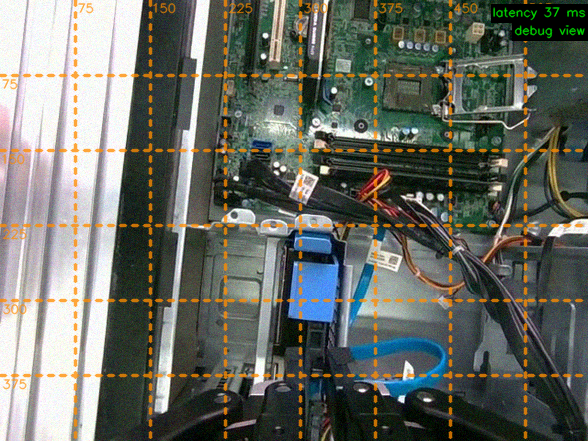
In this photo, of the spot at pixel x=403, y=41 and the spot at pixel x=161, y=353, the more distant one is the spot at pixel x=403, y=41.
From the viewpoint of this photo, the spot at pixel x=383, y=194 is 27.0 centimetres away.
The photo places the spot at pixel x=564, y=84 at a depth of 25.7 centimetres.
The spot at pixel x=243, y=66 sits 30.9 centimetres from the camera.
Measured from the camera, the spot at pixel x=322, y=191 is 23.4 centimetres away.
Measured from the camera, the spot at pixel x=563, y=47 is 26.1 centimetres away.
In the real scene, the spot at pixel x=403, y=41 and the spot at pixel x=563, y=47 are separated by 11.6 centimetres, point to point.
